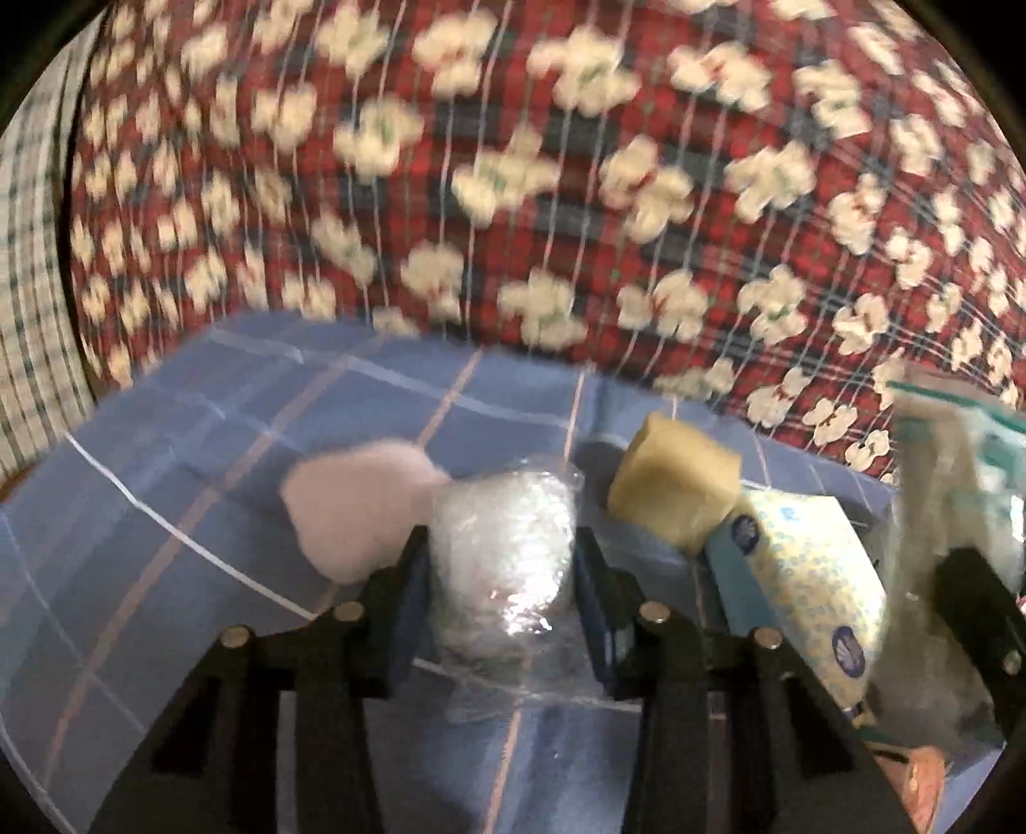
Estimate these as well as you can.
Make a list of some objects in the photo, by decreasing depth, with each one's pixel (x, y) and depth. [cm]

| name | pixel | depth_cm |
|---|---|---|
| yellow block | [673, 481] | 18.6 |
| pink sponge | [353, 512] | 15.1 |
| clear plastic bag | [506, 626] | 9.7 |

